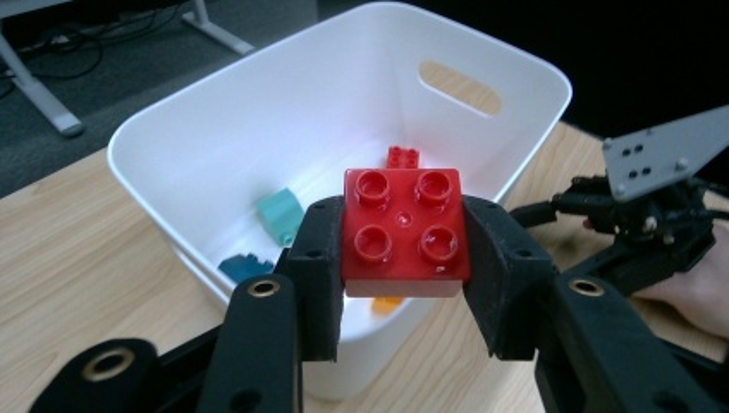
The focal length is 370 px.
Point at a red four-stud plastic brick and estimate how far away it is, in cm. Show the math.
Pixel: (401, 231)
Endpoints: (405, 169), (405, 295)
Span in pixels = 295 − 169 = 126 px
Real span ≈ 3.6 cm
Depth = focal length × real span ÷ span in pixels = 370 × 3.6 ÷ 126 = 10.6 cm
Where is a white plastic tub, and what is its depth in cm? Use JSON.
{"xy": [171, 110], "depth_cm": 21.9}
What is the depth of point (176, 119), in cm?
22.5
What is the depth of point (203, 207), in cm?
27.7
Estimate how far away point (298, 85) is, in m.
0.294
